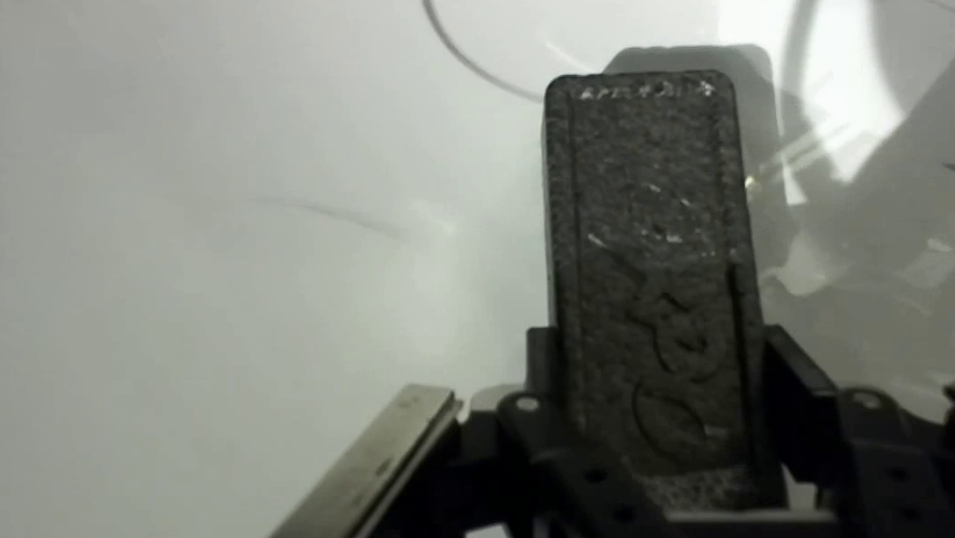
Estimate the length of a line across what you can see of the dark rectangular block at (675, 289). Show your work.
Actual size ≈ 5.0 cm
Edges: (551, 306), (757, 279)
Apparent size = √((757 - 551)² + (306 - 279)²) = 208 px
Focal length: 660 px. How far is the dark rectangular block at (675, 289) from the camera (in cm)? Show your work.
Distance = focal length · actual size / apparent size = 660 · 5.0 / 208 = 15.9 cm
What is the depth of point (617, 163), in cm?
16.7
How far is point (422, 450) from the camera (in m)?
0.107
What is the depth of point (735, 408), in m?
0.152
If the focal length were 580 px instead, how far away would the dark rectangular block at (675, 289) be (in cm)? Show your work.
Distance = focal length · actual size / apparent size = 580 · 5.0 / 208 = 13.9 cm
